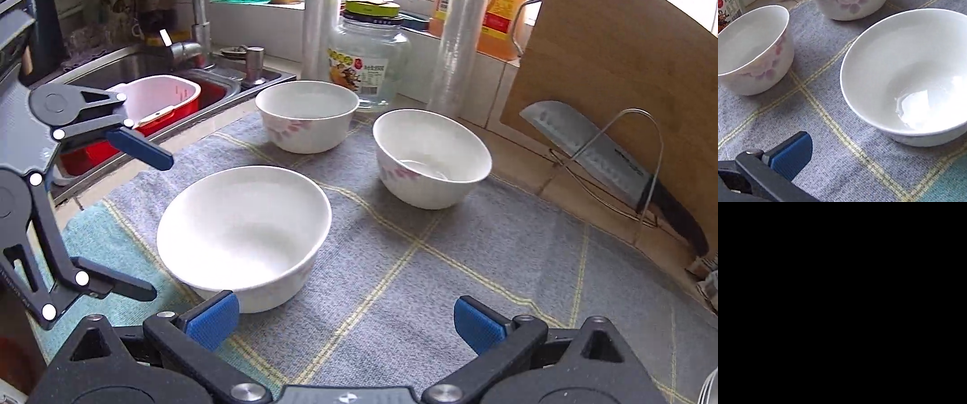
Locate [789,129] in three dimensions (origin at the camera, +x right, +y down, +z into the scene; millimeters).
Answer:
(-49, 26, 244)

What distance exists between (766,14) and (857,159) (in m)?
0.200

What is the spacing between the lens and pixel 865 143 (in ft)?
0.674

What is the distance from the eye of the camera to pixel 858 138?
0.213 m

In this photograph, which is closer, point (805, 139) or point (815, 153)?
point (805, 139)

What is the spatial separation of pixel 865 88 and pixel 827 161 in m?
0.064

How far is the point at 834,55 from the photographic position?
0.923ft

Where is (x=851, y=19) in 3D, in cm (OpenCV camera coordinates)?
(0.9, -9.4, 30.8)

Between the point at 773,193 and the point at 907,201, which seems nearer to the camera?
the point at 773,193

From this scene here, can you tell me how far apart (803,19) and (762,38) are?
6.7 cm

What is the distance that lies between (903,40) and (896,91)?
43mm

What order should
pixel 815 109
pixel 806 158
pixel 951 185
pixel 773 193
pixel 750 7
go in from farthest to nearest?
pixel 750 7
pixel 815 109
pixel 951 185
pixel 806 158
pixel 773 193

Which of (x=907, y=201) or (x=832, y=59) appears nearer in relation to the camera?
(x=907, y=201)

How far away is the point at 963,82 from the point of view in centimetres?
19.5

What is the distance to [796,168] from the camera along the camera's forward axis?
5.01 inches

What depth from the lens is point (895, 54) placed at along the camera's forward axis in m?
0.217

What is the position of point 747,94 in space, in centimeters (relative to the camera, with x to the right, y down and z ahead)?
(-9.8, -0.4, 26.9)

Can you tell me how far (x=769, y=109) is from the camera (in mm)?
264

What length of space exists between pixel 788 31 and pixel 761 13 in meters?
0.069

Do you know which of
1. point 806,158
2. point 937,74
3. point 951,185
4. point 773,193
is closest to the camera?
point 773,193

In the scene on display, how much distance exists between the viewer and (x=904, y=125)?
0.201m

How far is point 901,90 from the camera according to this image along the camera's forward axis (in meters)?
0.225

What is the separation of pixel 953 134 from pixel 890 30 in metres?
0.100
